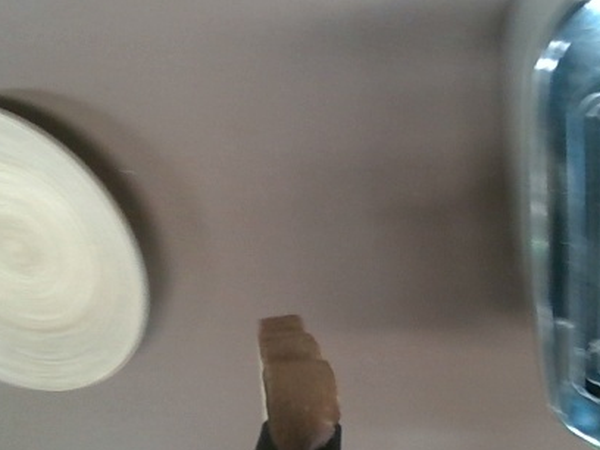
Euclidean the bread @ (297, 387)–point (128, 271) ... 39 cm
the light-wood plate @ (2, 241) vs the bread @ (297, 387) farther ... the light-wood plate
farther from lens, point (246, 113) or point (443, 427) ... point (443, 427)
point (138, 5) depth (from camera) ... 45 cm
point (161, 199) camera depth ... 52 cm
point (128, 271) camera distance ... 52 cm
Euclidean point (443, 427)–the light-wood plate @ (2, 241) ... 47 cm
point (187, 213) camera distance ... 52 cm
